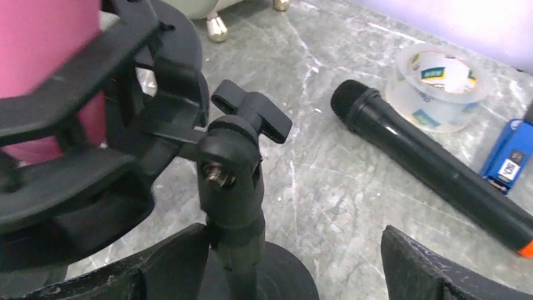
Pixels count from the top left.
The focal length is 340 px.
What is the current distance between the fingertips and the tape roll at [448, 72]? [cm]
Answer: Around 36.8cm.
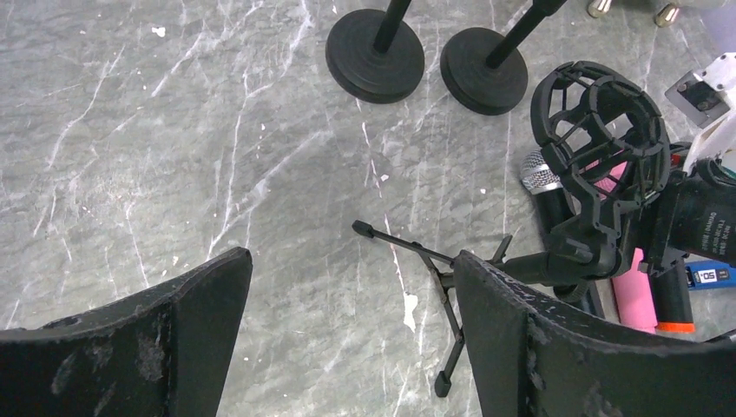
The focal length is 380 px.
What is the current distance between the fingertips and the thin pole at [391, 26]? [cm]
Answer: Around 28.6cm.
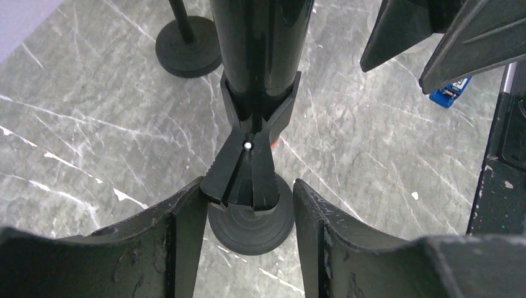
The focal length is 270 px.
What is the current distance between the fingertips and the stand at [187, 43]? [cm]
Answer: Around 32.9cm.
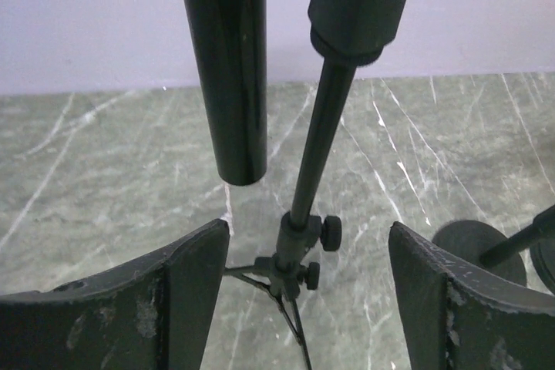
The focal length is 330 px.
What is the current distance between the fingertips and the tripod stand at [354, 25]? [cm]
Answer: Around 9.1cm.
